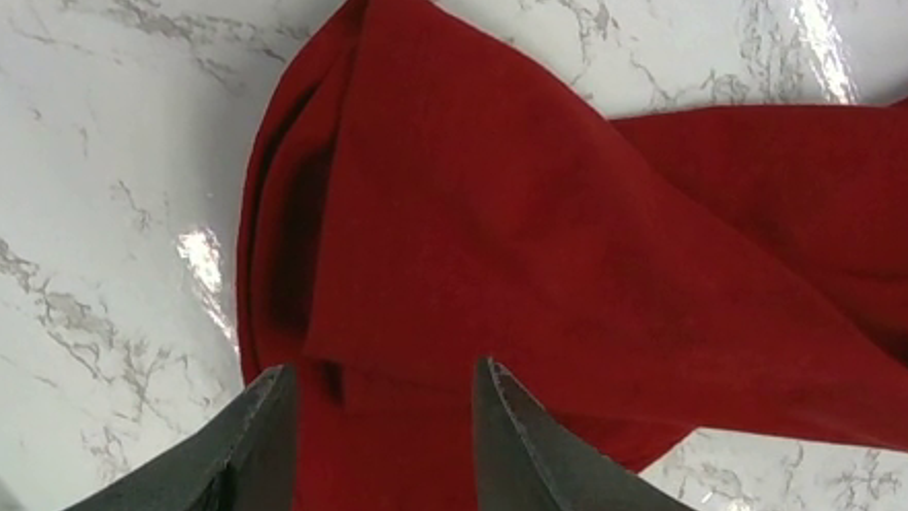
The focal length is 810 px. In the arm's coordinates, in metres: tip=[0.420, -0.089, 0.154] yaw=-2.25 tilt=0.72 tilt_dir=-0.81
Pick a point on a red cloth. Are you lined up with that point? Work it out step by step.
Red cloth: at (554, 260)
Where the gripper would land if lowered straight down: (346, 285)
Error right in the picture ≈ 0.064 m
Error up in the picture ≈ 0.008 m
Picture right, in the arm's axes = (cos(yaw), sin(yaw)) = (cos(-2.25), sin(-2.25)) = (-0.628, -0.778)
Picture up, in the arm's axes = (-sin(yaw), cos(yaw)) = (0.778, -0.628)
Move = error right × picture right + error up × picture up = 0.064 × (-0.628, -0.778) + 0.008 × (0.778, -0.628) = (-0.034, -0.055) m
New position = tip + move = (0.420, -0.089) + (-0.034, -0.055) = (0.386, -0.144) m
Length of the move = √((-0.034)² + (-0.055)²) = 0.065 m
Lined up (within 0.02 m)? 0.065 ≥ 0.02, so no
